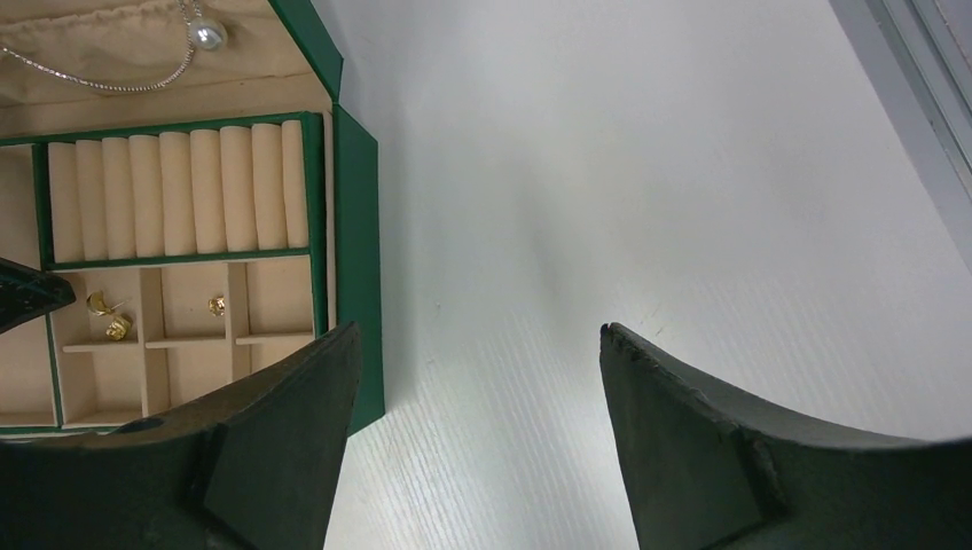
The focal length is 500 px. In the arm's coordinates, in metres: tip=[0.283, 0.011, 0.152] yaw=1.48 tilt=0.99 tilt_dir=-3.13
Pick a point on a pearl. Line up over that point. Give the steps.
Pearl: pixel (208, 31)
Where the gripper would land: (519, 329)
Error right in the image ≈ -0.131 m
Error up in the image ≈ 0.134 m
Image right, in the arm's axes = (cos(yaw), sin(yaw)) = (cos(1.48), sin(1.48)) = (0.091, 0.996)
Image up, in the arm's axes = (-sin(yaw), cos(yaw)) = (-0.996, 0.091)
Move = error right × image right + error up × image up = -0.131 × (0.091, 0.996) + 0.134 × (-0.996, 0.091) = (-0.145, -0.118) m
Goal = tip + move = (0.283, 0.011) + (-0.145, -0.118) = (0.138, -0.107) m
Length of the move = √((-0.145)² + (-0.118)²) = 0.187 m
Lined up before moving (within 0.02 m)? 0.187 ≥ 0.02, so no
